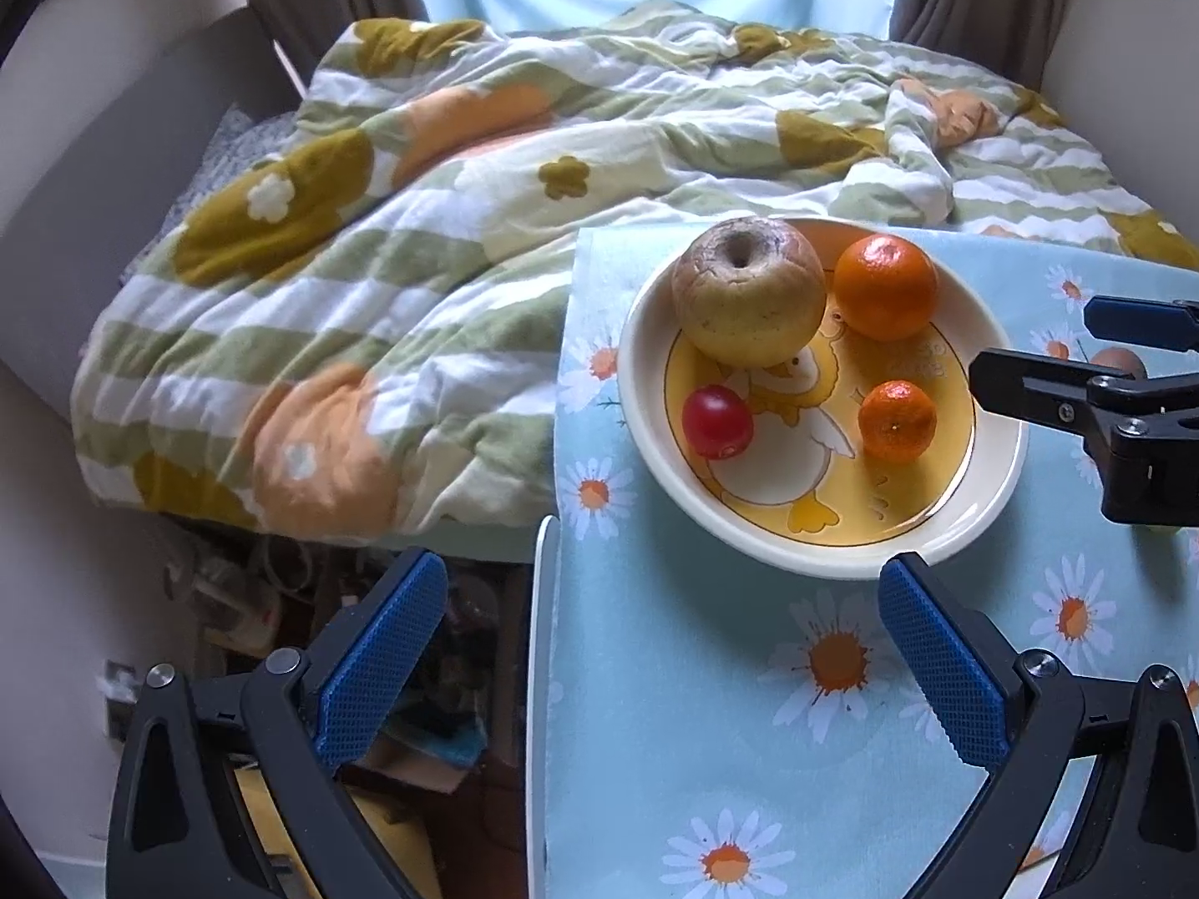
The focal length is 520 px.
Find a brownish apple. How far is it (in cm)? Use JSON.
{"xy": [748, 294], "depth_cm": 20.4}
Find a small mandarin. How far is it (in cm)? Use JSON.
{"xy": [898, 421], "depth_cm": 20.7}
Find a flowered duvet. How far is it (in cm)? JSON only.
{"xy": [502, 188], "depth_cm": 58.1}
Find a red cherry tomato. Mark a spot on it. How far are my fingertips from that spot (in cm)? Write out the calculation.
Where the fingertips would meet: at (663, 540), depth ≈ 13.1 cm
Red cherry tomato: at (716, 421), depth ≈ 21.4 cm
Forward = object depth - fingertip depth = 21.4 - 13.1 = 8.3 cm
Right of the fingertips ≈ 2.2 cm
Down from the fingertips ≈ -2.8 cm
Straight-line distance = √(forward² + right² + down²) = √(8.3² + 2.2² + (-2.8)²) = 9.0 cm
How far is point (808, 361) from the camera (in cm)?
25.6
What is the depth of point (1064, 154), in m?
0.679
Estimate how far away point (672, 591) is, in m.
0.206
